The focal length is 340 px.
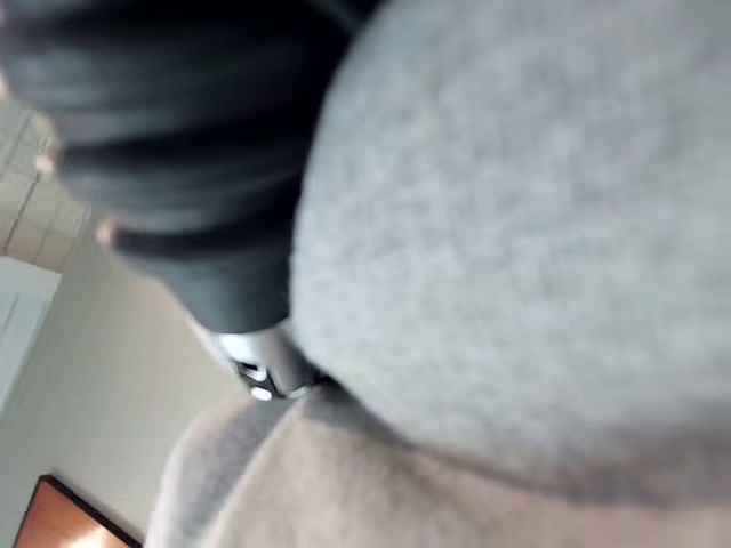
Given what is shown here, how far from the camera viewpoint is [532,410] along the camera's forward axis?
0.083 meters

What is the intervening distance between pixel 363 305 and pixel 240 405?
1.99 inches

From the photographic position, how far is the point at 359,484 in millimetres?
79

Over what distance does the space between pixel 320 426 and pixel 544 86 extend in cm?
8.5

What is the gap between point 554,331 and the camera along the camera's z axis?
59 mm

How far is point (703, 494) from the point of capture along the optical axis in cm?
7.2

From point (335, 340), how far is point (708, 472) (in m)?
0.090

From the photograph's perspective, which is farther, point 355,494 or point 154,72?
point 355,494

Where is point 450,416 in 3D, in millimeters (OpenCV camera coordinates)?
(21, 28, 75)

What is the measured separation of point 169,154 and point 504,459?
0.089 meters

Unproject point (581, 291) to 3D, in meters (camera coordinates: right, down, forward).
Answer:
(0.036, 0.001, 0.055)

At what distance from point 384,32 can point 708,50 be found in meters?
0.046

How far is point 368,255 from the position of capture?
6.9 cm

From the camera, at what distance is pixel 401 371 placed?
76mm

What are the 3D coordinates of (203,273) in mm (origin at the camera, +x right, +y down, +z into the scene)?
(-31, -3, 70)

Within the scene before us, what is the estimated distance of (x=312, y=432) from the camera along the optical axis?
0.292 ft

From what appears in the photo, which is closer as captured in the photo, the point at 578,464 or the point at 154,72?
the point at 154,72

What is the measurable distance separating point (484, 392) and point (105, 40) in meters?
0.087

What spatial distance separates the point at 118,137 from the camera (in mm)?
58

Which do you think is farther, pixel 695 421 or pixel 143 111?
pixel 695 421

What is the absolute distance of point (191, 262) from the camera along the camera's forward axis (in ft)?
0.222
